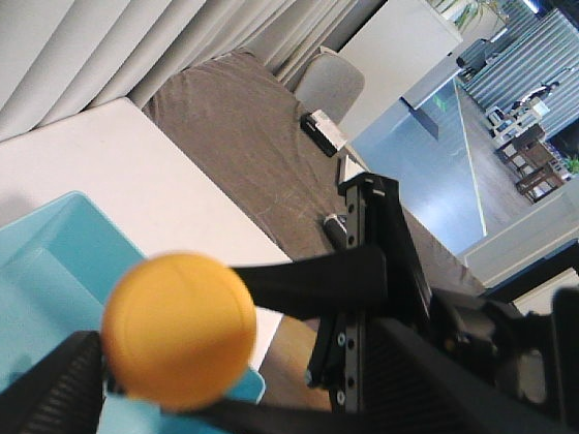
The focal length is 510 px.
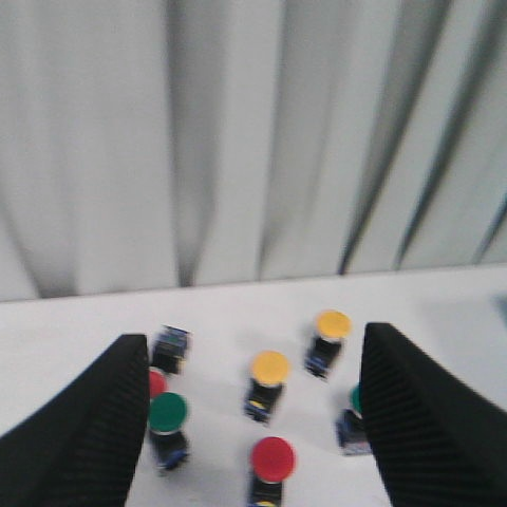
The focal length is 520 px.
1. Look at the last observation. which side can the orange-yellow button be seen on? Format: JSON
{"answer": "right"}
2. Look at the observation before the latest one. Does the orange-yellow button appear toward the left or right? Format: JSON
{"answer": "left"}
